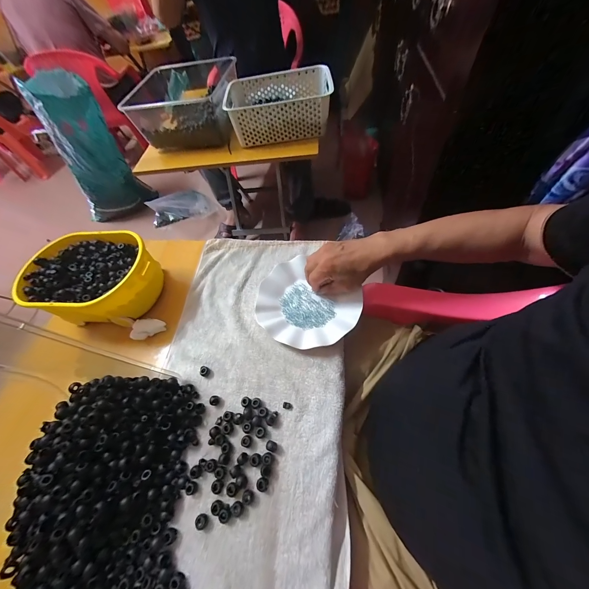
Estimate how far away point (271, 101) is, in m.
0.711
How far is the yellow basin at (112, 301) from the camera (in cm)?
47.3
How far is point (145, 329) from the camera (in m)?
0.451
